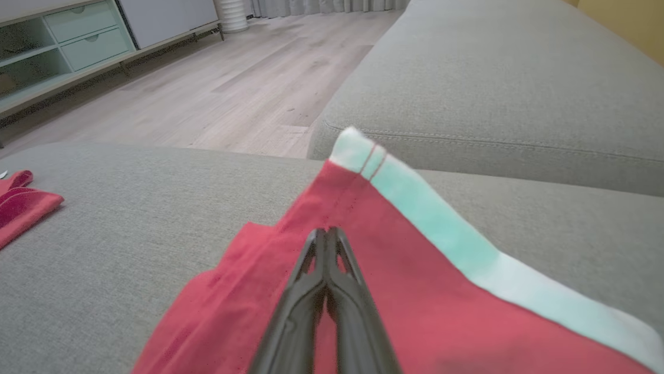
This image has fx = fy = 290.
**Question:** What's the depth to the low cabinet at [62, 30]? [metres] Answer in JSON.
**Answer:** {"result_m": 1.535}

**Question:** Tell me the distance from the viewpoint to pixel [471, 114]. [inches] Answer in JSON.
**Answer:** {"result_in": 15.1}

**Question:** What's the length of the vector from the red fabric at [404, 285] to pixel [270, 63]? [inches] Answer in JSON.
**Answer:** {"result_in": 81.1}

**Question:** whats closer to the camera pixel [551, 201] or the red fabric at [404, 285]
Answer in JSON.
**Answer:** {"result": "red fabric at [404, 285]"}

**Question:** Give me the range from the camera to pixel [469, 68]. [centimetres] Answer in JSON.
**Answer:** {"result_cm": 46.4}

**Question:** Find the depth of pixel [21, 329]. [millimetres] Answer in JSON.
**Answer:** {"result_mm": 146}

